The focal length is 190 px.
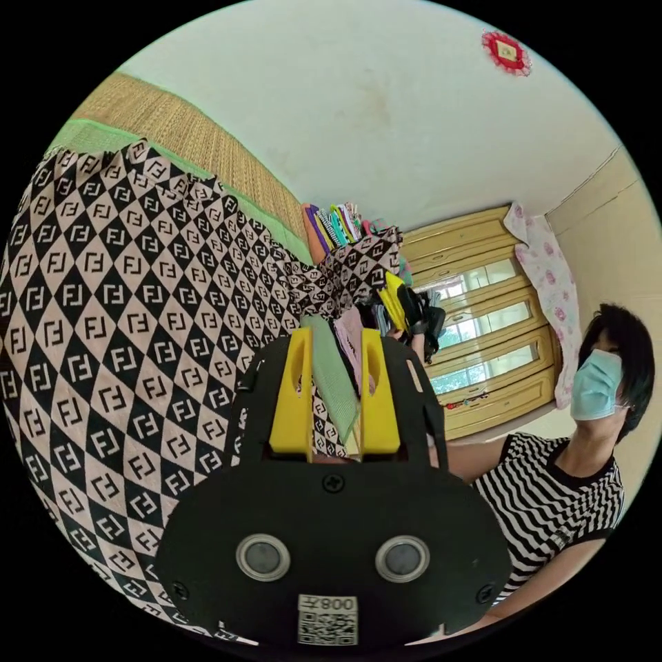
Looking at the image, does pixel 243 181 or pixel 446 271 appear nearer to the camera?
pixel 243 181

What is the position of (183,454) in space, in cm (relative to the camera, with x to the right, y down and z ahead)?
(-16.8, 13.0, 14.8)

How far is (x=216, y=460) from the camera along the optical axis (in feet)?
0.596

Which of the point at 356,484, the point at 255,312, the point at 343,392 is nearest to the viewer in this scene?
the point at 356,484

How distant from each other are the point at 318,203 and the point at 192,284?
899mm

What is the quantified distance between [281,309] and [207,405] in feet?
0.834

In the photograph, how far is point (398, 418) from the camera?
7.0 centimetres

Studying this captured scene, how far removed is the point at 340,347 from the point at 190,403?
569mm

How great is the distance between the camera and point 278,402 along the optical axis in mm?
76

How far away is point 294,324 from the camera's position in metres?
0.427

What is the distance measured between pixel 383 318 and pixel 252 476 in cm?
111.5

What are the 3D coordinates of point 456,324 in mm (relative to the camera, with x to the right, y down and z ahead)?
(967, -91, 1366)

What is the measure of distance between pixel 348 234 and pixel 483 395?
1625 millimetres

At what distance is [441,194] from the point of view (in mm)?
962

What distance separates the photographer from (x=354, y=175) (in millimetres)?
716

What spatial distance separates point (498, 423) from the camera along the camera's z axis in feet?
4.105

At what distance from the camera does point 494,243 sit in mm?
1157

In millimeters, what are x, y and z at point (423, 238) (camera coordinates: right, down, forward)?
(725, -808, 1391)

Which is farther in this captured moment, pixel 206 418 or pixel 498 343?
pixel 498 343

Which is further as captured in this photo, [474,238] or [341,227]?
[474,238]

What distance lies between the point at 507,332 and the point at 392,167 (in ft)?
4.834

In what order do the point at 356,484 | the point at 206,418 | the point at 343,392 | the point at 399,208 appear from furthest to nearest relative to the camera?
the point at 399,208
the point at 343,392
the point at 206,418
the point at 356,484

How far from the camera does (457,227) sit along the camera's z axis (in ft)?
4.162
